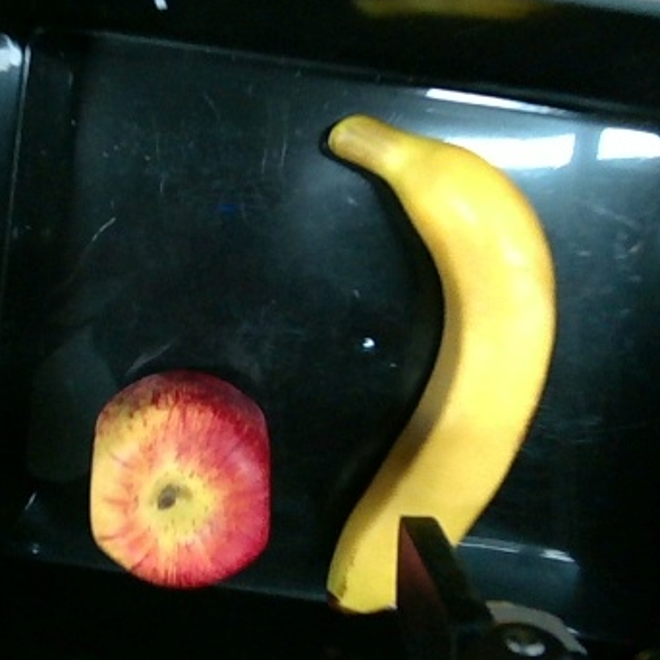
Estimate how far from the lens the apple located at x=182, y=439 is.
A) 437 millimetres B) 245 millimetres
B)
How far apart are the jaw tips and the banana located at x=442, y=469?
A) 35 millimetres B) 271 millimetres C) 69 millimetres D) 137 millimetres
D)
